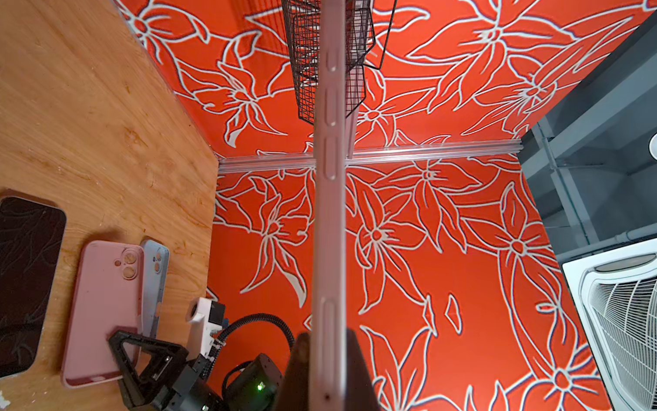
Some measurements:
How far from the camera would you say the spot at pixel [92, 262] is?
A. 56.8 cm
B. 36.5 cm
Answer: B
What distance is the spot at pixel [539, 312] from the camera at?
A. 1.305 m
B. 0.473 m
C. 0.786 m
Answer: C
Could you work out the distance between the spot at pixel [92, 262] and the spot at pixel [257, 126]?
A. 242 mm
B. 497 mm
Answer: B
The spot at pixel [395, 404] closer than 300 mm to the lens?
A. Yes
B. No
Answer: B
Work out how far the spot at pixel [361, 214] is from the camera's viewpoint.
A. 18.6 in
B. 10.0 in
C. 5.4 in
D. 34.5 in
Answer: D
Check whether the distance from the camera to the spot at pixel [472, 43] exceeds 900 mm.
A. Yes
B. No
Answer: B
